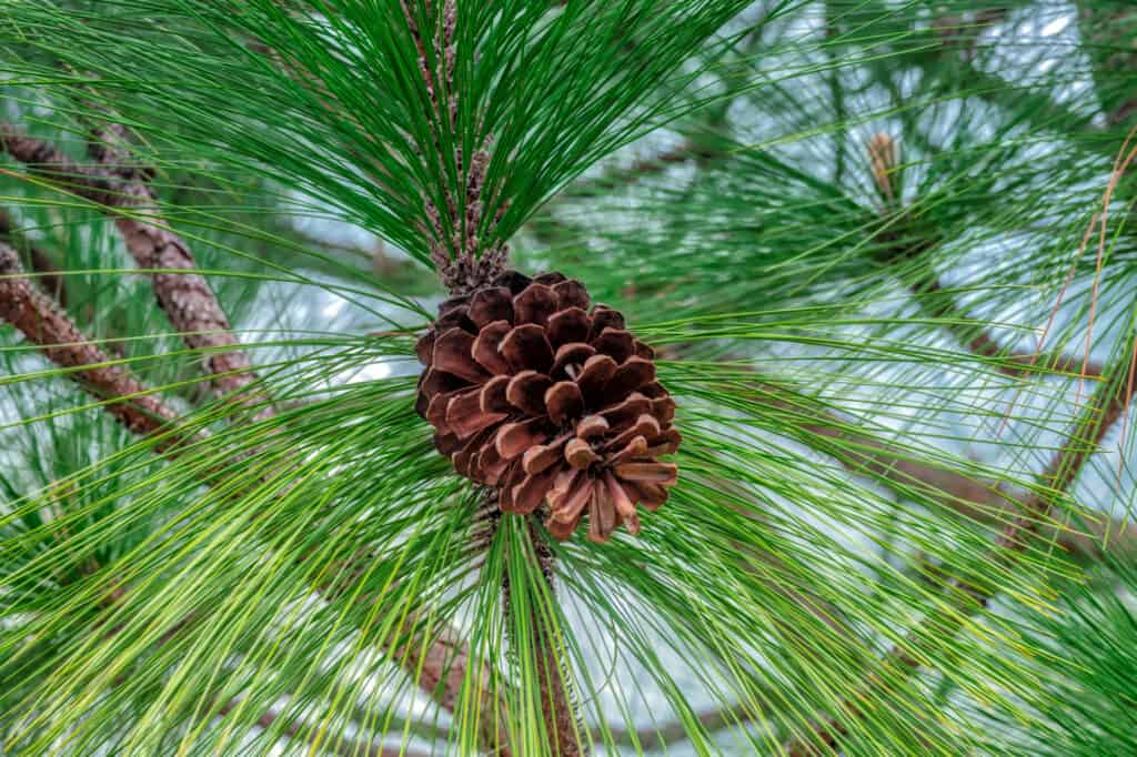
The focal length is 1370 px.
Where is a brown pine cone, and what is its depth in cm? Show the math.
Pixel: (550, 403)
Endpoints: (442, 302), (656, 507)
Apparent size = √((656 - 442)² + (507 - 302)²) = 296 px
Physical size ≈ 9.5 cm
Depth = focal length × physical size / apparent size = 1370 × 9.5 / 296 = 44.0 cm
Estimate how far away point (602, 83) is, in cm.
46.8
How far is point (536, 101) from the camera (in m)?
0.46
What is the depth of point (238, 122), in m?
0.47
